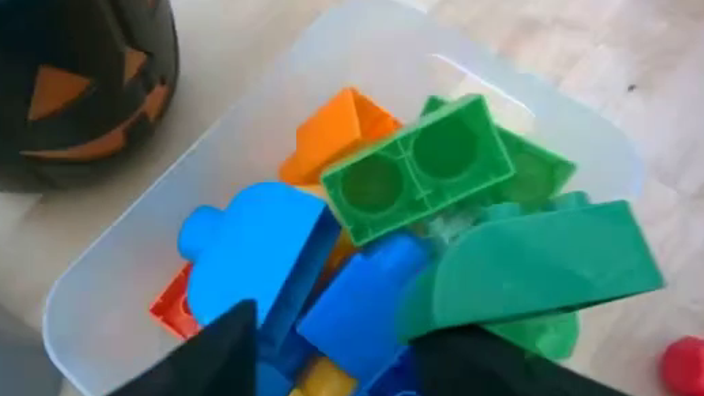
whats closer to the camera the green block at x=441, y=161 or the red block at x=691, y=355 green block
